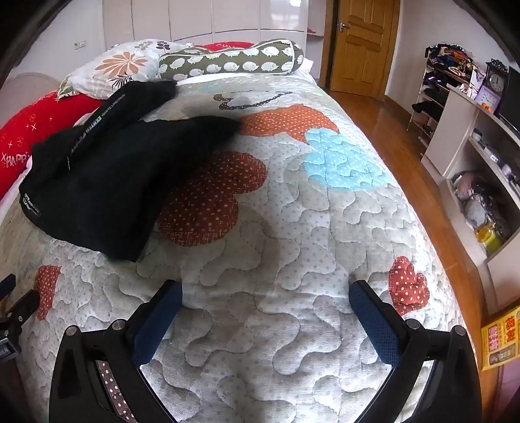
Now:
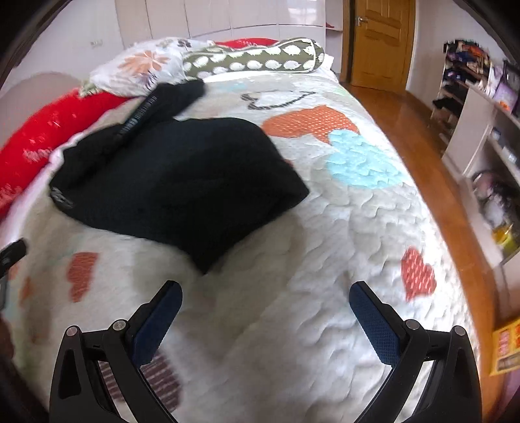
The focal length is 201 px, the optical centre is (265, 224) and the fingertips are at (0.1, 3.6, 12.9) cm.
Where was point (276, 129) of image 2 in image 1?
[247, 128]
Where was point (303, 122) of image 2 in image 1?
[277, 121]
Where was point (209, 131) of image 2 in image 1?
[177, 133]
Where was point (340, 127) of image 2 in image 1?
[317, 125]
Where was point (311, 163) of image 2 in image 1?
[285, 164]
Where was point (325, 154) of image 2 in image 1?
[301, 154]
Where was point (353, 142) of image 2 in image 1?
[332, 141]
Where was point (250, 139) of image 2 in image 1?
[220, 139]
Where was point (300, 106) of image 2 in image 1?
[275, 105]
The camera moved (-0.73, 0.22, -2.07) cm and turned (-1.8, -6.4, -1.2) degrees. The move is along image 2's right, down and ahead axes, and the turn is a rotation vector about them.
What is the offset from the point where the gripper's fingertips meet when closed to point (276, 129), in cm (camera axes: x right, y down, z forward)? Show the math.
In image 1: (247, 128)
Lens distortion: small
Without the rotation = (247, 128) rotated by (1.8, 6.4, 1.2) degrees = (271, 120)
Disparity in y = 120 - 129 = -9 px, too small to triangulate
Depth ≈ 20.7 cm
Right of the camera ≈ 1.2 cm
Down from the camera ≈ -10.6 cm
From the fingertips = (right, down, depth) - fingertips = (1.2, -10.6, 20.7) - (0.1, 3.6, 12.9) = (1.1, -14.2, 7.8) cm
If I closed now, would that point be between the fingertips? no
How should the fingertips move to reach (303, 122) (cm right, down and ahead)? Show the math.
In image 1: (277, 121)
Lens distortion: too large to triangulate
Depth ≈ 21.2 cm
Right of the camera ≈ 4.5 cm
Down from the camera ≈ -11.9 cm
From the fingertips = (right, down, depth) - fingertips = (4.5, -11.9, 21.2) - (0.1, 3.6, 12.9) = (4.4, -15.5, 8.3) cm
If I closed now, would that point be between the fingertips? no
